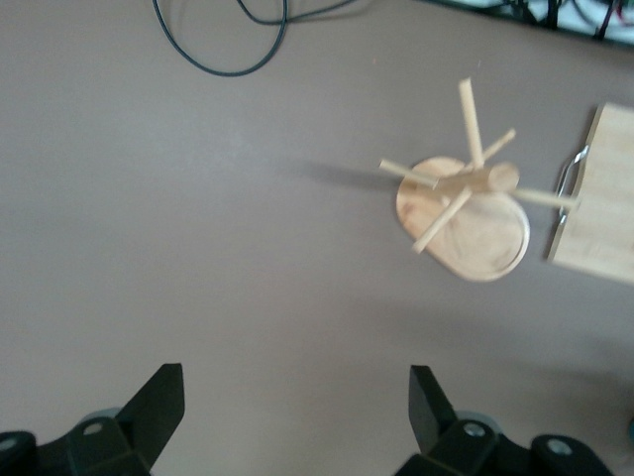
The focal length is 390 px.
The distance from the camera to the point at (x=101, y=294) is 63.1 cm.
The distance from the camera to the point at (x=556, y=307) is 60.0 cm.
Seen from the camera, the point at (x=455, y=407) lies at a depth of 62.4 cm.
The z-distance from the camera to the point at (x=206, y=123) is 59.5 cm.
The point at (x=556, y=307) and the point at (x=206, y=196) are 57.9 cm apart.
